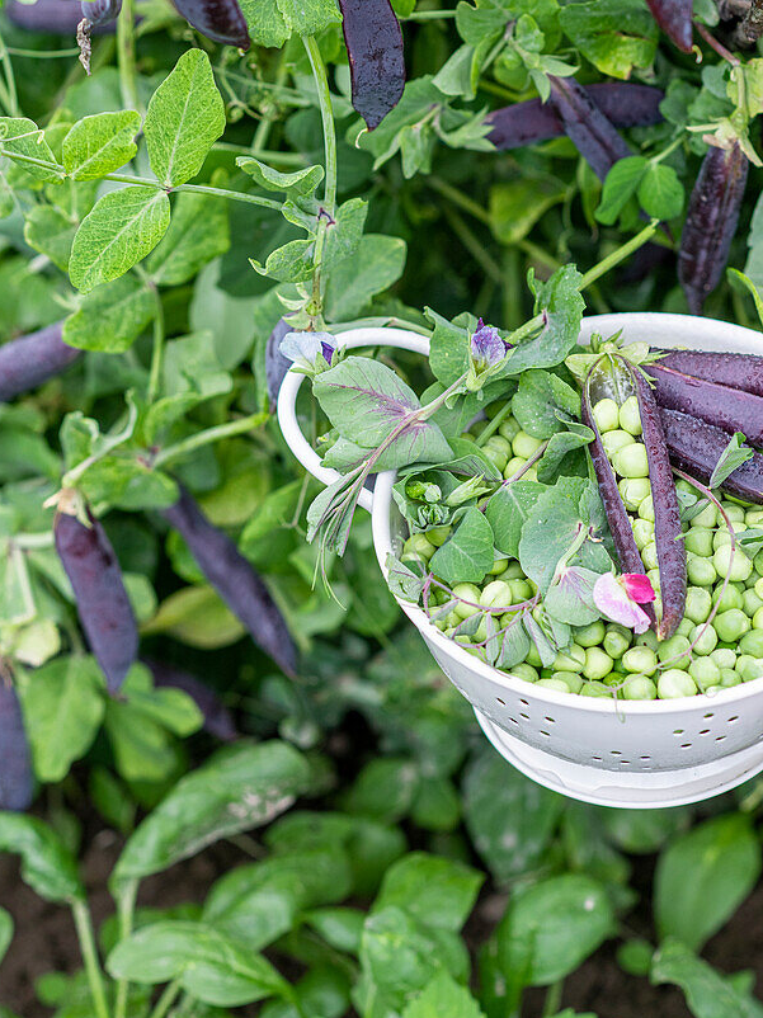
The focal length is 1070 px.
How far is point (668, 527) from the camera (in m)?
0.51
